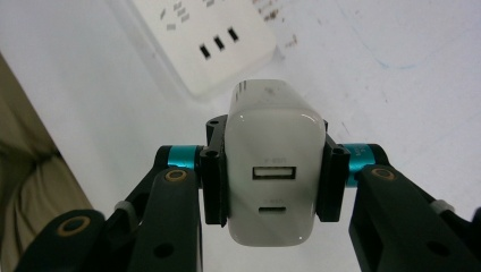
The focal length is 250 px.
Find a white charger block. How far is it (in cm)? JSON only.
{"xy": [275, 187], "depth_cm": 8.6}
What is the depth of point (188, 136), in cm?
23.0
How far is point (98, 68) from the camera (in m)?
0.234
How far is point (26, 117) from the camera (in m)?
0.346
